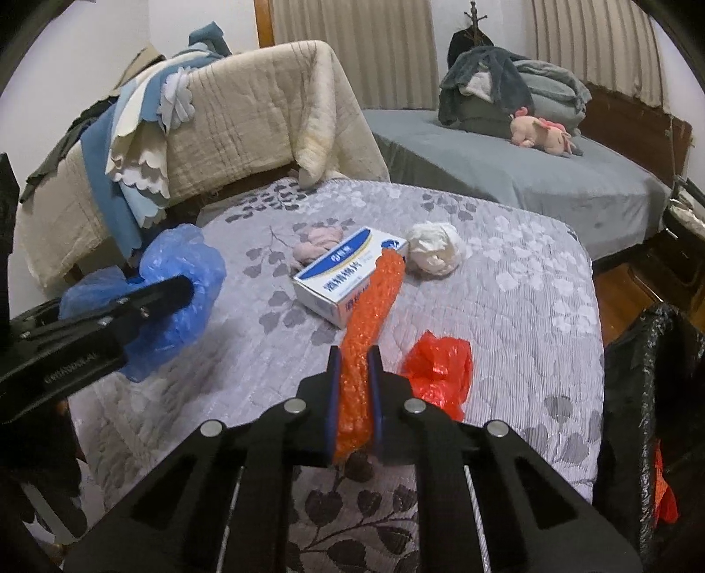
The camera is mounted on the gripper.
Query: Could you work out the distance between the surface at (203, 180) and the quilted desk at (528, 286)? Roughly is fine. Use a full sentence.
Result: A straight line from the surface at (203, 180) to the quilted desk at (528, 286) would be 593 millimeters long.
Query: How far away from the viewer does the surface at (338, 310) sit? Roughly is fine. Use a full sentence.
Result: The surface at (338, 310) lies at roughly 207 millimeters from the camera.
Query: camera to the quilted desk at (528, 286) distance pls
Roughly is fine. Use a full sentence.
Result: The scene depth at the quilted desk at (528, 286) is 229 millimeters.
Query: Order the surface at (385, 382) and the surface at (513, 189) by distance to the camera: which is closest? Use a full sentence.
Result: Looking at the surface at (385, 382) and the surface at (513, 189), what sits nearer the lens is the surface at (385, 382).
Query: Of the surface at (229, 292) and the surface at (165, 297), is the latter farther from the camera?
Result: no
